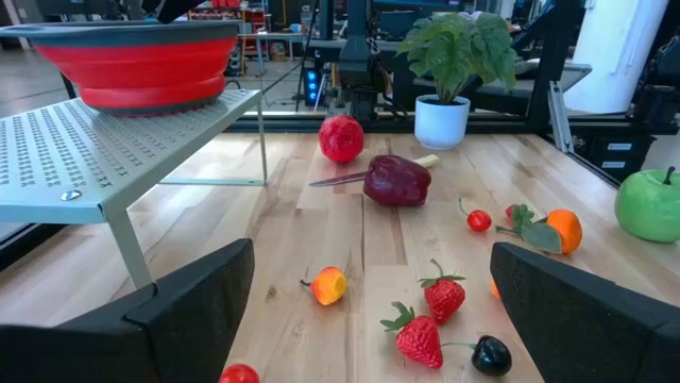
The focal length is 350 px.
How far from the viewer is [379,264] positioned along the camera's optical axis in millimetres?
351

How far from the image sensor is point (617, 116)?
0.832m

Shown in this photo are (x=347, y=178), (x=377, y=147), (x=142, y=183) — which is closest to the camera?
(x=142, y=183)

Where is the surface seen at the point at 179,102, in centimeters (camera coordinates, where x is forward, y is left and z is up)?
(35.5, 17.0, 9.5)

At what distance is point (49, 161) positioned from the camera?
0.784 feet

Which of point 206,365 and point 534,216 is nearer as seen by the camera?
point 206,365

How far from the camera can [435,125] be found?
0.635 metres

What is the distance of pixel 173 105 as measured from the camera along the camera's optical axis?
1.161 ft

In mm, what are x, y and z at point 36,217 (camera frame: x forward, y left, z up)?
(185, 166, -13)

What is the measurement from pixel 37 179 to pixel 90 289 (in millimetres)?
159

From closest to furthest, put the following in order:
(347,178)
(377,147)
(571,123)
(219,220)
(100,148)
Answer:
(100,148) → (219,220) → (347,178) → (377,147) → (571,123)

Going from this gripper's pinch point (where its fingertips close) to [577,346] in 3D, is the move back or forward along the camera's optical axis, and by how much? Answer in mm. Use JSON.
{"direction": "back", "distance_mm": 36}

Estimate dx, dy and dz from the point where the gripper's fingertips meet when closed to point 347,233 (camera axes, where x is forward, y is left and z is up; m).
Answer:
(0.292, 0.004, -0.026)

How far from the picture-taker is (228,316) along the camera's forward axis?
3.50 inches

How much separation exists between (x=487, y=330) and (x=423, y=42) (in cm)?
49.9

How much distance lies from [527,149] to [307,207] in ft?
1.462

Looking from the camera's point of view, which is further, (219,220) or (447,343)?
(219,220)

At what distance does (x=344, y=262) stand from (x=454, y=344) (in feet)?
0.433

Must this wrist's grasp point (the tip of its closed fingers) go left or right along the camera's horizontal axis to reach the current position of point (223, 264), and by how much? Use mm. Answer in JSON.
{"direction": "left", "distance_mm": 40}

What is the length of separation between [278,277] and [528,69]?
2.432ft

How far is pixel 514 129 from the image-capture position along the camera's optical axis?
2.446 ft

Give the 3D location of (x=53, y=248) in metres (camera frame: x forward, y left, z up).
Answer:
(0.380, 0.324, -0.060)

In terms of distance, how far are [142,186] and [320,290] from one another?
0.159 m

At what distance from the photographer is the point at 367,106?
0.729 meters

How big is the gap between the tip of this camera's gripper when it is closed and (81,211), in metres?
0.167

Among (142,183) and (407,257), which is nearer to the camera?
(142,183)

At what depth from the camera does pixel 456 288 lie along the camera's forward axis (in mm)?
279
